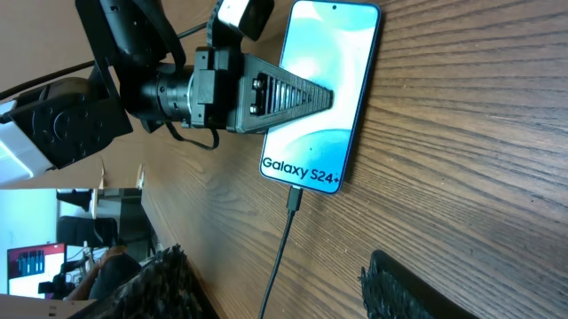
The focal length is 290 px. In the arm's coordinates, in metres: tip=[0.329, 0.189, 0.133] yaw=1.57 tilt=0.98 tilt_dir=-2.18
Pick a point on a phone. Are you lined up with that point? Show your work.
Phone: at (332, 32)
Spot straight below the gripper: (455, 221)
Offset right in the image ≈ -0.079 m
Offset up in the image ≈ 0.150 m
Image right, in the arm's axes = (cos(yaw), sin(yaw)) = (cos(1.57), sin(1.57)) = (0.001, 1.000)
Image up, in the arm's axes = (-sin(yaw), cos(yaw)) = (-1.000, 0.001)
Move = offset right * image right + offset up * image up = -0.079 * (0.001, 1.000) + 0.150 * (-1.000, 0.001) = (-0.150, -0.079) m
Target = tip + move = (0.329, 0.189) + (-0.150, -0.079) = (0.179, 0.110) m
Length of the move = sqrt((-0.150)^2 + (-0.079)^2) = 0.170 m
Lined up (within 0.02 m)? 0.170 >= 0.02, so no
